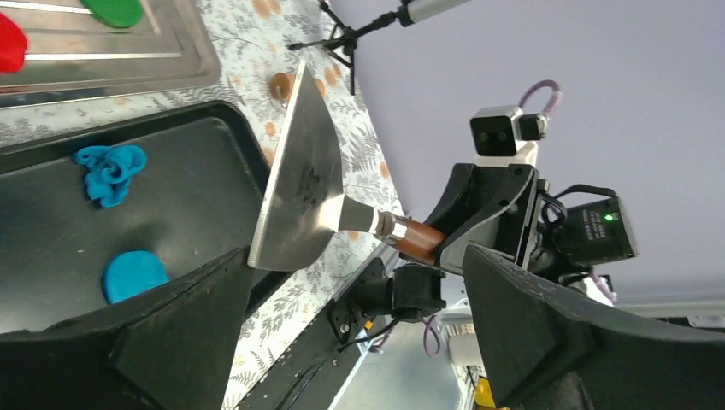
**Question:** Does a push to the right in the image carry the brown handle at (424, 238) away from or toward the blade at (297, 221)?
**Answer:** away from

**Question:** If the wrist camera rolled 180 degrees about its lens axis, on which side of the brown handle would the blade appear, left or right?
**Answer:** right

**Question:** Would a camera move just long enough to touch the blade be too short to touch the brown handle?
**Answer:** yes

